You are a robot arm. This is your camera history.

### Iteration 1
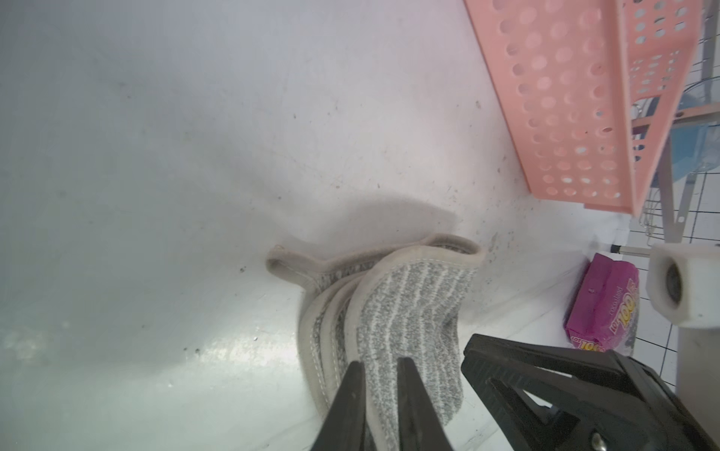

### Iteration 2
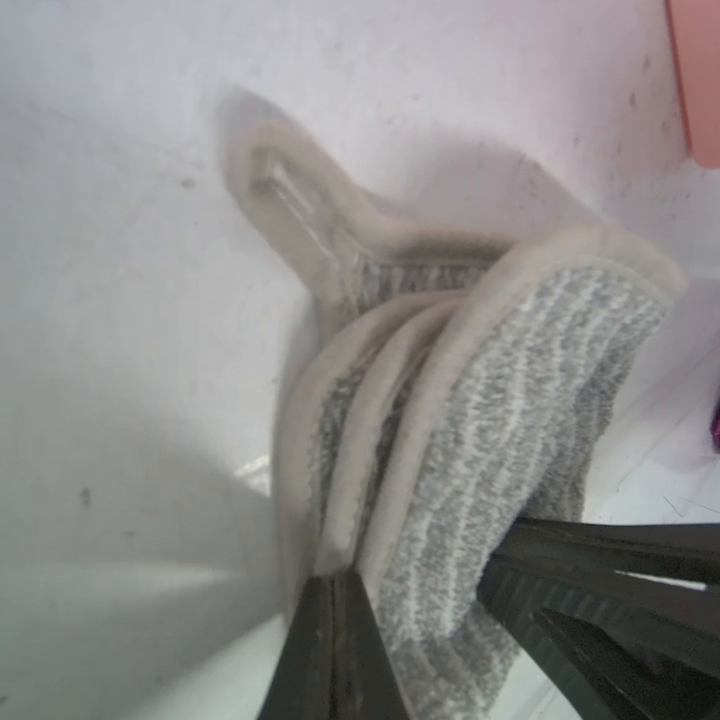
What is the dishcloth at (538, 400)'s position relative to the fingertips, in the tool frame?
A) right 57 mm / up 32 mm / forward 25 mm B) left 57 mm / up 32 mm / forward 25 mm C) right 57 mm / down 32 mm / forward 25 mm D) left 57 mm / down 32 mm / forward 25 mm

A

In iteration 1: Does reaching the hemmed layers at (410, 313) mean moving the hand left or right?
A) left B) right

B

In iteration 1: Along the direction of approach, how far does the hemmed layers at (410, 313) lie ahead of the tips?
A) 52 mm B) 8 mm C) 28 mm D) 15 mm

A

